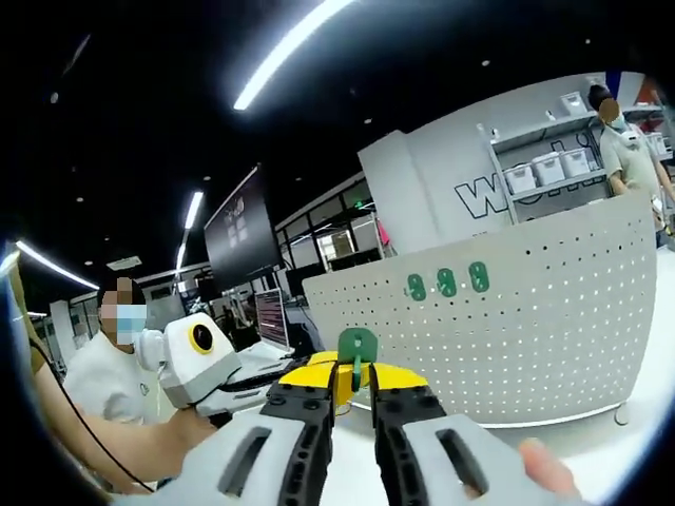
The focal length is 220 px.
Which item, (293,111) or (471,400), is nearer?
(471,400)

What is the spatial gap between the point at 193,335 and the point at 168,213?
3.990m

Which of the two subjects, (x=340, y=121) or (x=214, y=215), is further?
(x=340, y=121)

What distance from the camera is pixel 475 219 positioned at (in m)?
2.386

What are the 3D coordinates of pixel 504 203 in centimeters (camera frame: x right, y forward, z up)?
(180.7, 209.9, 65.4)

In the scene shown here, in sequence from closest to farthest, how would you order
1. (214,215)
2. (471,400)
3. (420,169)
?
(471,400), (214,215), (420,169)

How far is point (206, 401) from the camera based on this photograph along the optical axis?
0.371ft

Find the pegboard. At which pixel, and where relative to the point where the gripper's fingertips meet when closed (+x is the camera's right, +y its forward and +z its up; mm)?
(527,316), offset (234, 101, -23)

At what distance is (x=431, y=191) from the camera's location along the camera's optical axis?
2677 millimetres

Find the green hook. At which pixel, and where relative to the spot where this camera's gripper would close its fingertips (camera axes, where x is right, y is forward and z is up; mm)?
(357, 348), offset (-7, 3, 1)

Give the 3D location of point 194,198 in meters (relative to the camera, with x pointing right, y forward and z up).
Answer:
(-2.089, 2.387, 0.823)

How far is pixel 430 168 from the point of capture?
2619 millimetres

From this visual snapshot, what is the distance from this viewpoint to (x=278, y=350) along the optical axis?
0.811m

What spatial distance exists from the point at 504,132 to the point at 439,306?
9.220 ft

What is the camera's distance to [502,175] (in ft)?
5.085

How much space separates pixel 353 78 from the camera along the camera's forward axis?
1631mm

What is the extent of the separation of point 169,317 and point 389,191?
6.057m

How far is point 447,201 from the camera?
2.573 m

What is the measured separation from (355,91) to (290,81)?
2.298 feet
